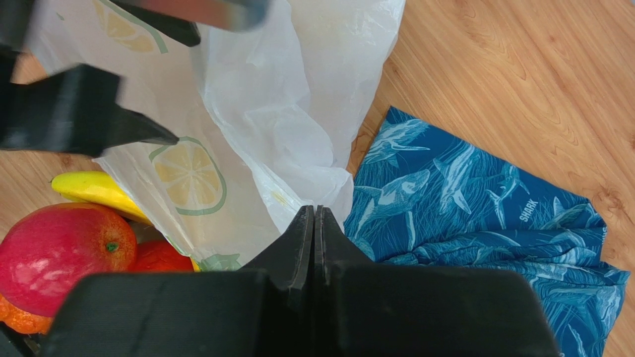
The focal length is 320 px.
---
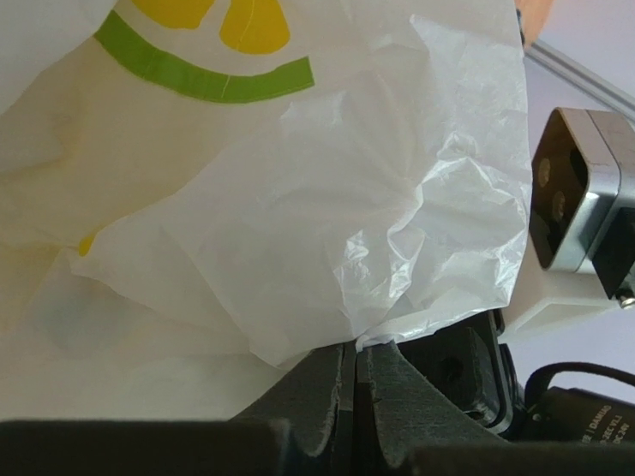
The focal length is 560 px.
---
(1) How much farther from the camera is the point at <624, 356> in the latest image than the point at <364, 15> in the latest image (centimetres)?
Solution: 80.9
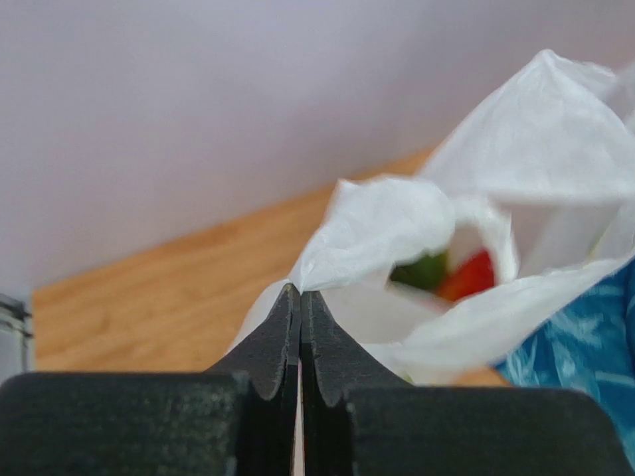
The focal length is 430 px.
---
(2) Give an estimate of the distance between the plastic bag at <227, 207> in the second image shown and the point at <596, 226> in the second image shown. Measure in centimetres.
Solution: 11.9
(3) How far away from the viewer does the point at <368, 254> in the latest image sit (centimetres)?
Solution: 13.9
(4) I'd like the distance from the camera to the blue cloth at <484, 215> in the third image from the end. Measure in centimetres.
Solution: 34.2
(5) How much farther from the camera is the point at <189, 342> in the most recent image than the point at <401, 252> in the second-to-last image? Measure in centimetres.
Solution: 39.8
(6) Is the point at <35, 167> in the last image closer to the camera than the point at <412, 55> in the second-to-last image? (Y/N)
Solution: N
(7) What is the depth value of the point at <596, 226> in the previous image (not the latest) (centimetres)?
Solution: 17.2
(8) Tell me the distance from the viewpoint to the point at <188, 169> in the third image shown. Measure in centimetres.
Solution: 48.0
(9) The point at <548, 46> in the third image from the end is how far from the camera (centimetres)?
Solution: 34.8
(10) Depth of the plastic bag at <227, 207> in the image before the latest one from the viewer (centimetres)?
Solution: 12.6
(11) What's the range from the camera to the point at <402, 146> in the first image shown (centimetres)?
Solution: 32.9
